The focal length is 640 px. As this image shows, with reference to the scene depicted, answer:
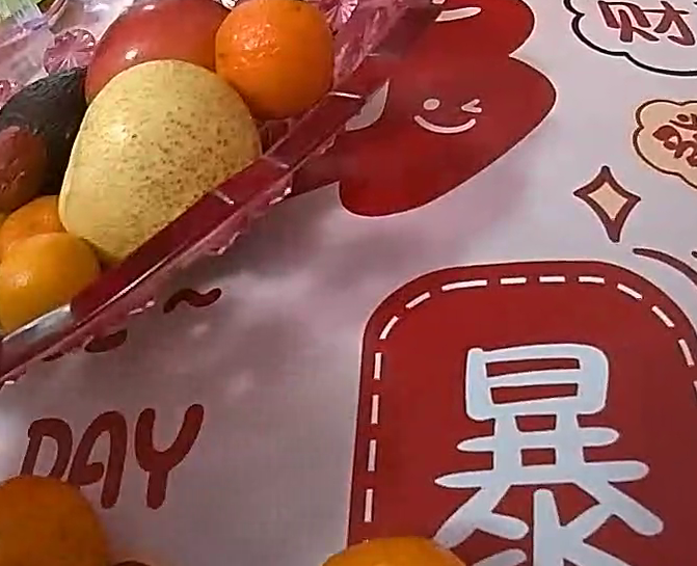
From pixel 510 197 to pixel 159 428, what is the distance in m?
0.131

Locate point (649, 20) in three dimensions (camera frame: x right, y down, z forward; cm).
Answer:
(13.8, -13.8, 26.7)

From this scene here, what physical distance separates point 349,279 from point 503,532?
91mm

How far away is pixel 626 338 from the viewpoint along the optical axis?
0.520 ft

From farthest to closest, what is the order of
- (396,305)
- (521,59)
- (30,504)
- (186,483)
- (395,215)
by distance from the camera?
1. (521,59)
2. (395,215)
3. (396,305)
4. (186,483)
5. (30,504)

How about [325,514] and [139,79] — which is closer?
[325,514]

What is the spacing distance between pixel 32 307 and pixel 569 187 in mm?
168

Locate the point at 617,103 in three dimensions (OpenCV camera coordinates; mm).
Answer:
(100, -76, 226)

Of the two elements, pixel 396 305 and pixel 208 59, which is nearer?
pixel 396 305

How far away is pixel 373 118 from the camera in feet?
0.821

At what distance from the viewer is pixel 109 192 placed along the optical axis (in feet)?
0.559

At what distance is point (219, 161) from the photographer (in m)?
0.175

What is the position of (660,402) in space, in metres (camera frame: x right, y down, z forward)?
(0.078, 0.027, 0.144)

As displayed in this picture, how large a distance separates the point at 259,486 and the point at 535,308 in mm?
89

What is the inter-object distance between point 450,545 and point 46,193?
0.187 metres

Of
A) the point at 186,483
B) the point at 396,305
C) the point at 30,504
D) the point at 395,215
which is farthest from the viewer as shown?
the point at 395,215

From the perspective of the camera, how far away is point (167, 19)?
0.727ft

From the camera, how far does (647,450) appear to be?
137 mm

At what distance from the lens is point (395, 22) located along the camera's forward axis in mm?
155

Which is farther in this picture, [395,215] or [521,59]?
[521,59]

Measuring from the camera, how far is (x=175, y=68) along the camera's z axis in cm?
17.8

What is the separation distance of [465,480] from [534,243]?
0.079m

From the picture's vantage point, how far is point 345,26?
0.741 feet
